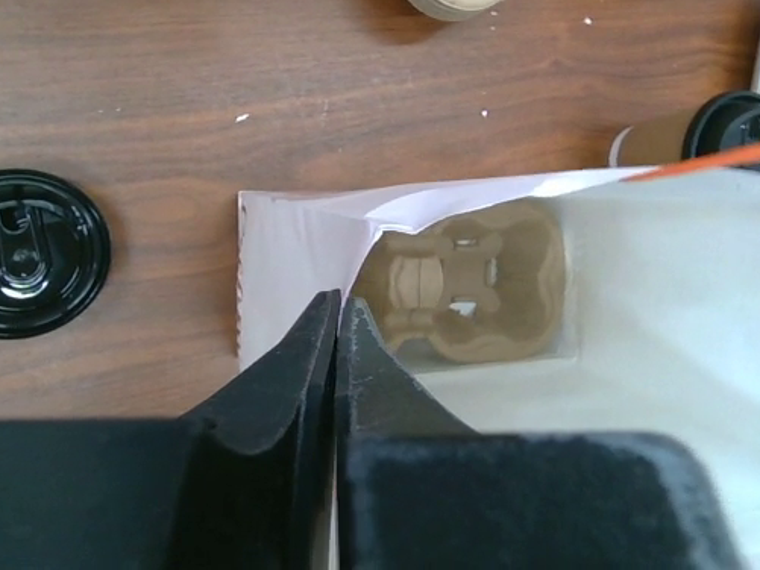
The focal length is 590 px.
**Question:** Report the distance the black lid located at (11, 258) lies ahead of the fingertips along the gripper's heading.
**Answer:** The black lid located at (11, 258): 11.4 cm.

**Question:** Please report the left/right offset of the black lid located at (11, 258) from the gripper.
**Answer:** Roughly 18.9 cm left for the black lid located at (11, 258).

